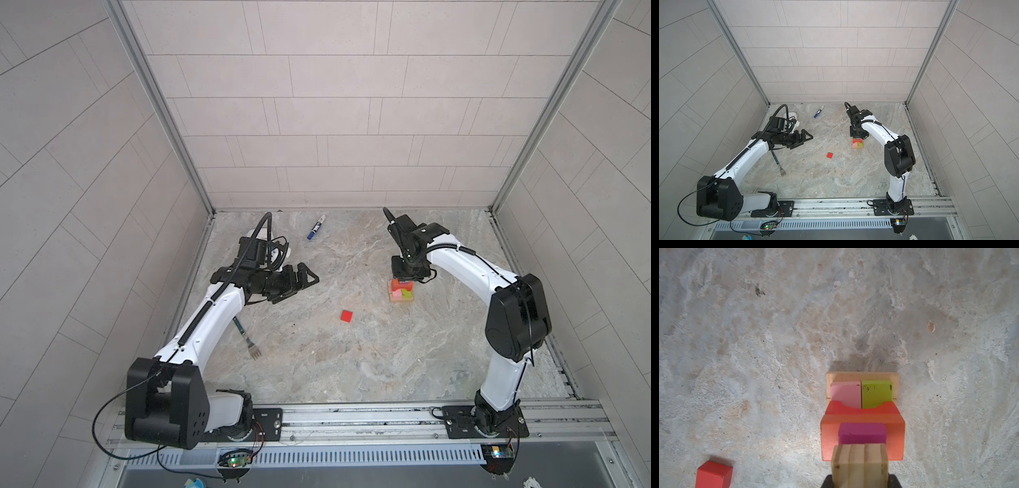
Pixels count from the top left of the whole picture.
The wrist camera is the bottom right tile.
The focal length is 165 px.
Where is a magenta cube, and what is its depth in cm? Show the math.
Position in the image: (862, 433)
Opposite edges: (838, 433), (886, 433)
Apparent size = 886 - 838 = 48 px
Actual size ~ 3.1 cm
Depth = focal length * actual size / apparent size = 165 * 3.1 / 48 = 10.7 cm
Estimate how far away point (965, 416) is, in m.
0.196
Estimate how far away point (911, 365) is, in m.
0.181
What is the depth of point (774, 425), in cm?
19.5
